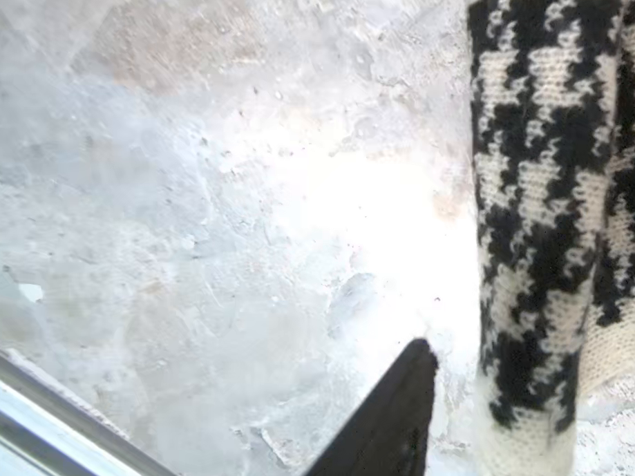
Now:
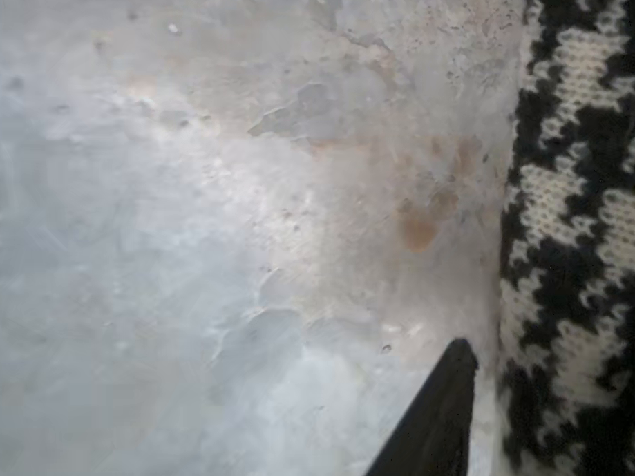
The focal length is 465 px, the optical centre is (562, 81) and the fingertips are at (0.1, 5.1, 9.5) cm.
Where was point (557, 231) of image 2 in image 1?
[499, 198]
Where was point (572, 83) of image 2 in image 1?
[489, 89]
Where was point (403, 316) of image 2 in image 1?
[444, 272]
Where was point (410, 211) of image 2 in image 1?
[438, 198]
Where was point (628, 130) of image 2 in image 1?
[523, 116]
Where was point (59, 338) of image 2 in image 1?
[242, 294]
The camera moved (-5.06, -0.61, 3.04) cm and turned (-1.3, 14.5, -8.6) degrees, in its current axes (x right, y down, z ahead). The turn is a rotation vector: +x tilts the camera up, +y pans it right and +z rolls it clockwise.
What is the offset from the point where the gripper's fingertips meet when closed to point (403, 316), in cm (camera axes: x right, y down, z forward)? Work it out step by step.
Match in image 1: (444, 272)
Lens distortion: small
Corrected for the turn = (444, 272) rotated by (1.3, -14.5, 8.6) degrees = (278, 249)
Shift in x = 278 - 403 = -125 px
Pixels from centre = 278 - 562 = -284 px
Depth = (focal length · move right - pixels from centre · move ahead) / shift = (465 · (-5.06) - (-284) · 3.04) / (-125) = (-2352.9 - (-863.36)) / (-125) = -1489.54 / (-125) = 11.9 cm
Right of the camera ≈ -4.0 cm
Down from the camera ≈ 5.6 cm
Offset = (right, down, depth) - fingertips = (-4.0, 5.6, 11.9) - (0.1, 5.1, 9.5) = (-4.1, 0.5, 2.4) cm
Between the fingers? no
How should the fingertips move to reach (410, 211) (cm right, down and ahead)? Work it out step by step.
Match in image 1: (438, 198)
Lens distortion: small
Corrected for the turn = (438, 198) rotated by (1.3, -14.5, 8.6) degrees = (283, 168)
Shift in x = 283 - 410 = -127 px
Pixels from centre = 283 - 562 = -279 px
Depth = (focal length · move right - pixels from centre · move ahead) / shift = (465 · (-5.06) - (-279) · 3.04) / (-127) = (-2352.9 - (-848.16)) / (-127) = -1504.74 / (-127) = 11.8 cm
Right of the camera ≈ -3.9 cm
Down from the camera ≈ 3.0 cm
Offset = (right, down, depth) - fingertips = (-3.9, 3.0, 11.8) - (0.1, 5.1, 9.5) = (-4.0, -2.1, 2.3) cm
Between the fingers? no
